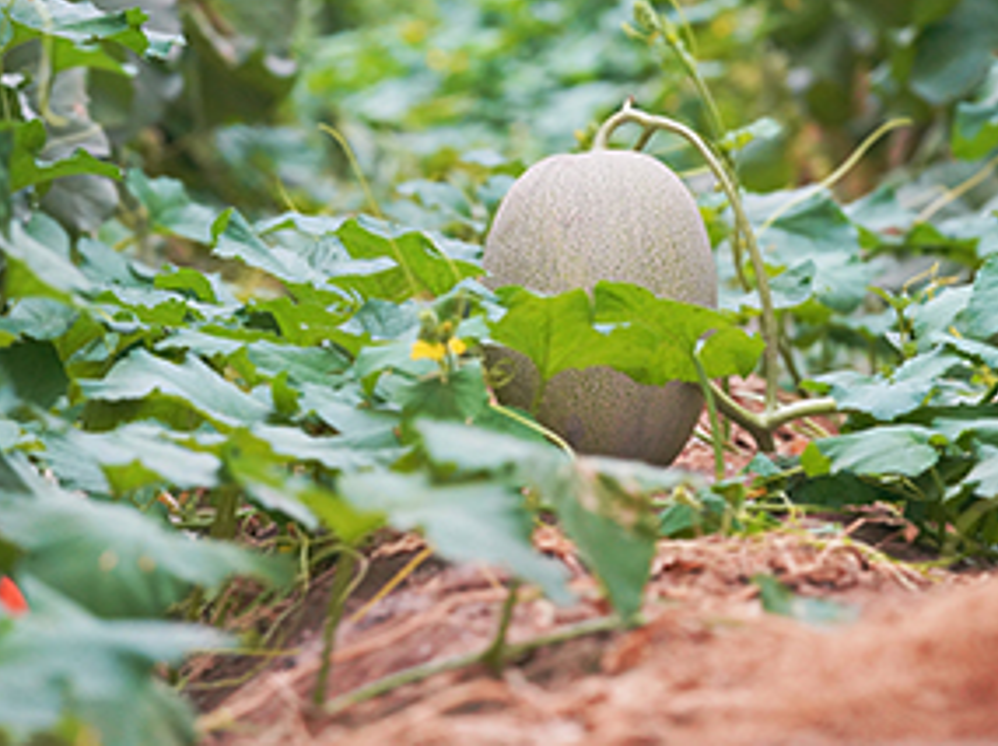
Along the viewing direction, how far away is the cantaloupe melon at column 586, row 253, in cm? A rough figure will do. I'd estimate 103 cm.
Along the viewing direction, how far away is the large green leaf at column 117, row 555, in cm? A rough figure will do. I'd estimate 74 cm.
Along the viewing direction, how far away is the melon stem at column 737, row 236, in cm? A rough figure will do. I'd estimate 122 cm.
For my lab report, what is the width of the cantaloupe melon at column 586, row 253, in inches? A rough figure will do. 5 in
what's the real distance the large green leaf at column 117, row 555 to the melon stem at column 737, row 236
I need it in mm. Roughly 595 mm in a straight line.
